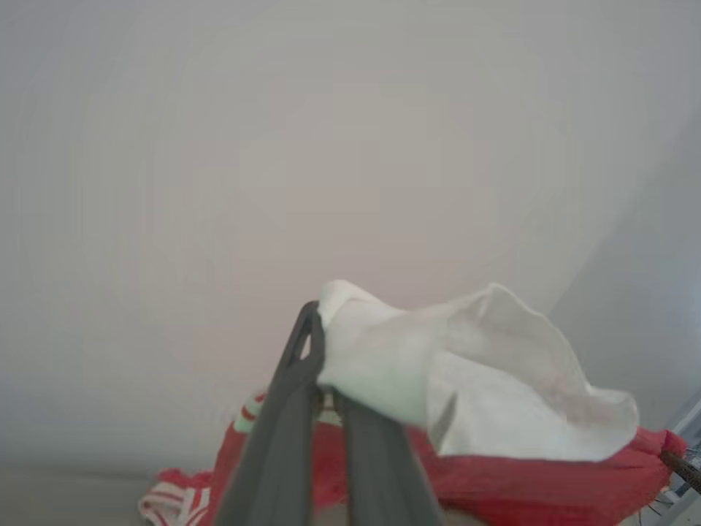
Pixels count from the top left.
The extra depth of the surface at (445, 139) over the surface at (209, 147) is 3.0 in.
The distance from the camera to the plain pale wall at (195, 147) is 11.5 in.
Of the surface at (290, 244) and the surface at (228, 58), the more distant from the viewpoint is the surface at (290, 244).
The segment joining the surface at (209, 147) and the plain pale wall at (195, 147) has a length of 0.4 in.
